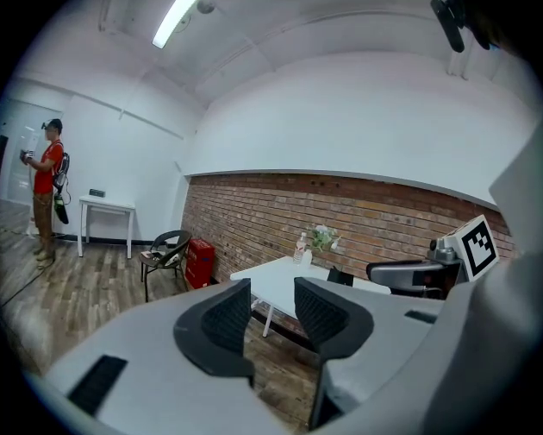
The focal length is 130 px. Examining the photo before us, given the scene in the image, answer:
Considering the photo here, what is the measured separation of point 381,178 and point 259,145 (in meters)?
1.076

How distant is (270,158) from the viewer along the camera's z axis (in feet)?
3.602

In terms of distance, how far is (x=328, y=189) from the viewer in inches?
37.22

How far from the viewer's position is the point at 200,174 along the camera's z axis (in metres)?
1.893

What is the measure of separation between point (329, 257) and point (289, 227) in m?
0.400

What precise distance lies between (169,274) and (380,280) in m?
2.080

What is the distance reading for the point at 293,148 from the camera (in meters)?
0.986

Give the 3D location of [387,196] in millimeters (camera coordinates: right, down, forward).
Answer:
(799, -144, 716)

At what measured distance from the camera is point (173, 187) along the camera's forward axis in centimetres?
212.6

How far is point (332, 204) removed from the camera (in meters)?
0.920

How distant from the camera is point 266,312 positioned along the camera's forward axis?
3.431 feet

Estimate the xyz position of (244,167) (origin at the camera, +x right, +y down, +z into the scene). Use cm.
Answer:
(-27.7, -51.3, 125.9)

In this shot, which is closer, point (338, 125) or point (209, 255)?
point (338, 125)

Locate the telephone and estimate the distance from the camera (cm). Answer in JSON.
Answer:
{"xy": [340, 276], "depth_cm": 53.9}

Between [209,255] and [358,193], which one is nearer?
[358,193]

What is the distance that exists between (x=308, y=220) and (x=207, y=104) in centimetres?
330.4

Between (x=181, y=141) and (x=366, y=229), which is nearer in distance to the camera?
(x=366, y=229)

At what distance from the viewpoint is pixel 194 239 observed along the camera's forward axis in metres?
1.548
